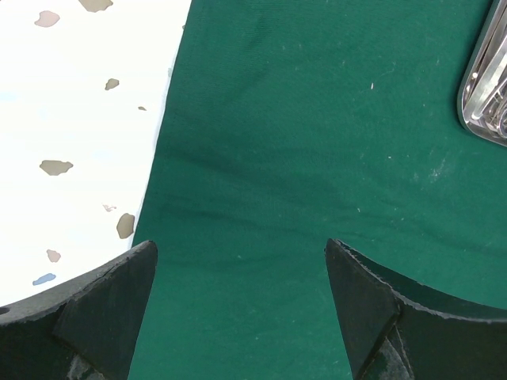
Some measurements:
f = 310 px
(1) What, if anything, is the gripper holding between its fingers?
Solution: The gripper isn't holding anything.
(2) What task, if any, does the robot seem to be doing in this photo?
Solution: No clear task; the gripper is empty over a green cloth
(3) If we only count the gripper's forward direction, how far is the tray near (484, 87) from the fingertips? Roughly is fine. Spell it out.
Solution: One hundred sixty millimetres.
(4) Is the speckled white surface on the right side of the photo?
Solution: No, it's on the left
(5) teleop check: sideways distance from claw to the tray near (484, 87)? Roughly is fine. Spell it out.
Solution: Right two hundred three millimetres.
